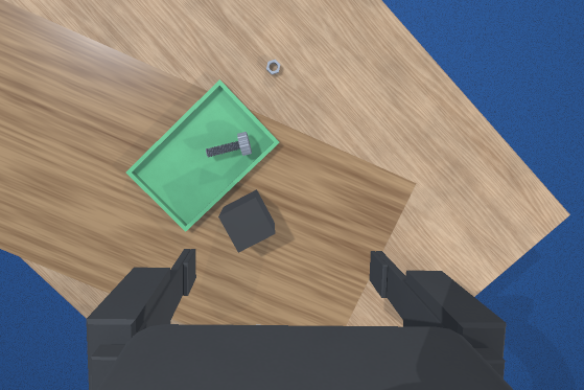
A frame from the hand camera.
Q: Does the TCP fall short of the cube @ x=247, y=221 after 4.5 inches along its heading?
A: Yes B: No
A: A
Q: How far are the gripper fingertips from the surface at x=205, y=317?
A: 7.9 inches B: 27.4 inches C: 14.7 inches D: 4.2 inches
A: C
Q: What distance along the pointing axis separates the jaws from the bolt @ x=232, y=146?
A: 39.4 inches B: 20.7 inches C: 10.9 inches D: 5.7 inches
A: C
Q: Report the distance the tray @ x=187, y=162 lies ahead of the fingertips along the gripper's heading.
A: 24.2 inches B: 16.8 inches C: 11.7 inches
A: C
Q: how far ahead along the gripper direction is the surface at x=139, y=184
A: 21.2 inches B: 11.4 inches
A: B
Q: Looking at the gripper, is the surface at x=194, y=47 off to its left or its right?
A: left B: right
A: A
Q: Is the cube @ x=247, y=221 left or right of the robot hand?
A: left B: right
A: A
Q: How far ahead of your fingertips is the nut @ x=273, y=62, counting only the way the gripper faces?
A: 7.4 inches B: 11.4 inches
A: B
